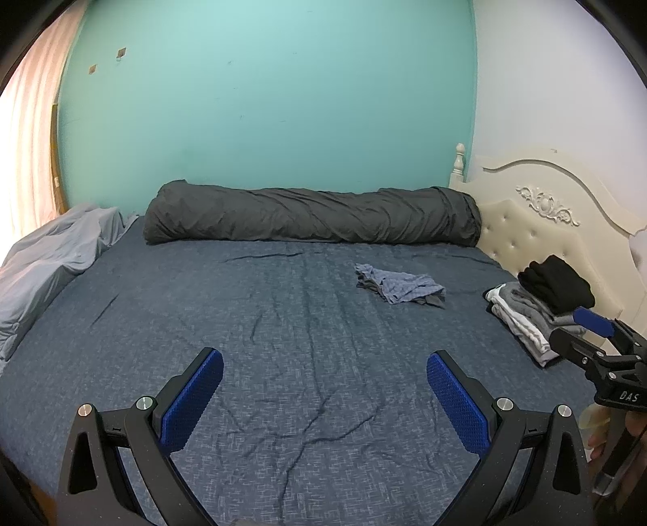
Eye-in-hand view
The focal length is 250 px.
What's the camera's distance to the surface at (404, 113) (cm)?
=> 115.0
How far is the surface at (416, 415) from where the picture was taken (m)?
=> 0.445
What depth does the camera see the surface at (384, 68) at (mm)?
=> 1002
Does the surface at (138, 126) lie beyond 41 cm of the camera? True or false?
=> True
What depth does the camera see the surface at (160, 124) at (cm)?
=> 98.3
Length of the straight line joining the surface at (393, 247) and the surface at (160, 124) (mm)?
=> 1461
